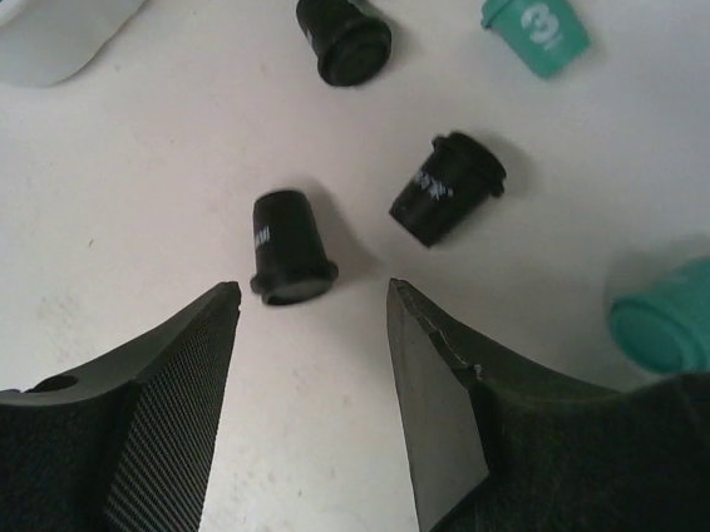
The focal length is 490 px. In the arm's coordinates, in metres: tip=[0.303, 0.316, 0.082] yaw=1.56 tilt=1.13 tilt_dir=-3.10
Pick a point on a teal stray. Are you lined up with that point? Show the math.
Teal stray: pixel (533, 20)
Where the gripper would land if lowered straight down: (317, 316)
Offset right in the image ≈ 0.096 m
Offset up in the image ≈ 0.119 m
Image right, in the arm's axes = (cos(yaw), sin(yaw)) = (cos(1.56), sin(1.56)) = (0.011, 1.000)
Image up, in the arm's axes = (-sin(yaw), cos(yaw)) = (-1.000, 0.011)
Move = offset right · image right + offset up · image up = 0.096 · (0.011, 1.000) + 0.119 · (-1.000, 0.011) = (-0.118, 0.097) m
Target = tip + move = (0.303, 0.316) + (-0.118, 0.097) = (0.185, 0.413) m
Length of the move = √((-0.118)² + 0.097²) = 0.153 m
Lined up (within 0.02 m)? 0.153 ≥ 0.02, so no
